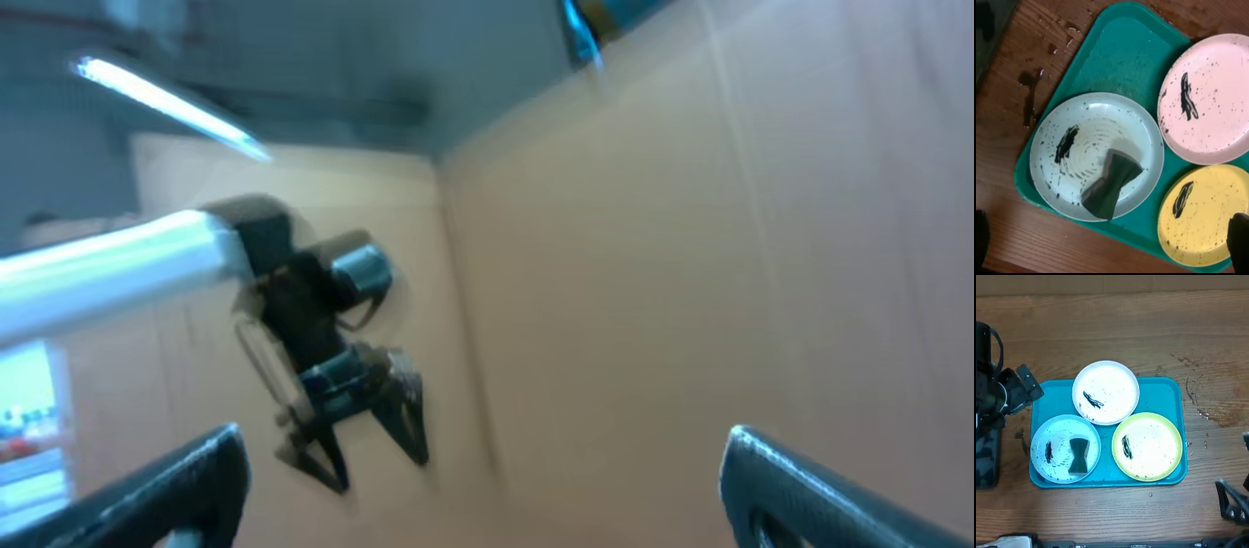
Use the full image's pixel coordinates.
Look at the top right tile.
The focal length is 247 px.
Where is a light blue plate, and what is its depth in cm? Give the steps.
Position in the image: (1085, 133)
Endpoints: (1049, 204), (1144, 109)
Size in pixels = √((1144 - 1049)² + (204 - 109)²) = 134 px
True size ≈ 18.6 cm
Depth = focal length · true size / size in pixels = 247 · 18.6 / 134 = 34.3 cm
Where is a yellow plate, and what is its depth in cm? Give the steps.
Position in the image: (1210, 215)
Endpoints: (1172, 258), (1240, 168)
Size in pixels = √((1240 - 1172)² + (258 - 168)²) = 113 px
True size ≈ 18.8 cm
Depth = focal length · true size / size in pixels = 247 · 18.8 / 113 = 41.1 cm
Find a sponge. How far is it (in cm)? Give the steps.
Position in the image: (1111, 182)
Endpoints: (1091, 213), (1128, 155)
Size in pixels = √((1128 - 1091)² + (213 - 155)²) = 69 px
True size ≈ 9.3 cm
Depth = focal length · true size / size in pixels = 247 · 9.3 / 69 = 33.3 cm
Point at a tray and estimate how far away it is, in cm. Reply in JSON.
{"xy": [1123, 52], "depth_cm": 33.1}
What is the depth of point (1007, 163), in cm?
33.7
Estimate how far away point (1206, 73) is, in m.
0.34
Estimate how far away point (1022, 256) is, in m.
0.37
